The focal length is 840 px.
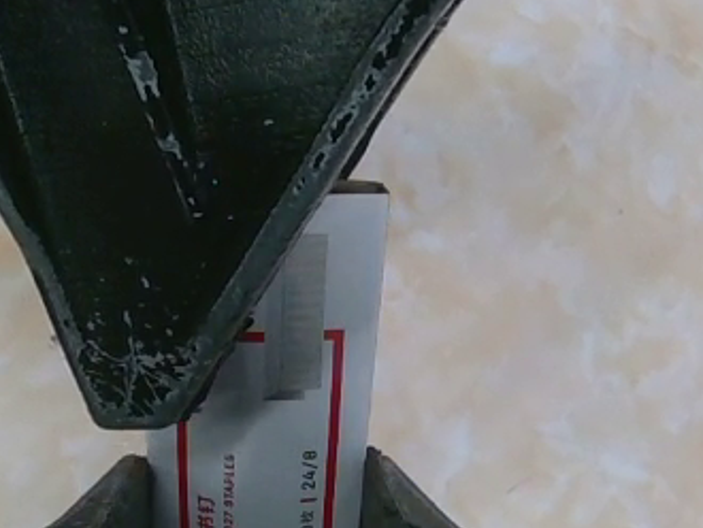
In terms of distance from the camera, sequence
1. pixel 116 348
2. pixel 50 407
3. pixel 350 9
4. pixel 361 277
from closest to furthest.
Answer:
pixel 350 9, pixel 116 348, pixel 361 277, pixel 50 407

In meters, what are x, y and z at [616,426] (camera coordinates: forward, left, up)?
(0.319, -0.100, -0.062)

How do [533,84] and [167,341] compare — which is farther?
[533,84]

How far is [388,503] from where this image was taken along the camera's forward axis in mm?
116

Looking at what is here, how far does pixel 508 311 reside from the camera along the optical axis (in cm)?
31.0

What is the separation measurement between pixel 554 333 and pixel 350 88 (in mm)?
245

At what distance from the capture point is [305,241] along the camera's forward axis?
0.12 meters

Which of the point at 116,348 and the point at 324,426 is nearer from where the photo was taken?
the point at 116,348

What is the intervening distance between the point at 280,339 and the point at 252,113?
0.148 ft

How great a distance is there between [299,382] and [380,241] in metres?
0.03

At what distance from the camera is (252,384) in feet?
0.42

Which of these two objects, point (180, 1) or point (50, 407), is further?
point (50, 407)

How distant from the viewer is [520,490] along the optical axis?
298mm

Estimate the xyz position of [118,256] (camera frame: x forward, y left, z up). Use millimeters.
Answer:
(99, 28, 1)

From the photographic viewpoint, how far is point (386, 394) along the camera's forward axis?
28.4 centimetres

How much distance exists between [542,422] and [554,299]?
0.05 meters

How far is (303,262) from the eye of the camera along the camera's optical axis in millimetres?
125

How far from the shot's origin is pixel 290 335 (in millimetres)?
127

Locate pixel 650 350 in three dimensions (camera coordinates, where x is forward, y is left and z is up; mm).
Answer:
(332, -116, -34)

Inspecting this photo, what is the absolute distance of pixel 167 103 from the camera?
0.299 feet

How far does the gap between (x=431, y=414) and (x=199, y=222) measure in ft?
0.68

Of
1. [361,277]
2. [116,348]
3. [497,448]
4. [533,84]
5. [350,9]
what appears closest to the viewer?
[350,9]

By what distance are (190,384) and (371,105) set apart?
42 millimetres
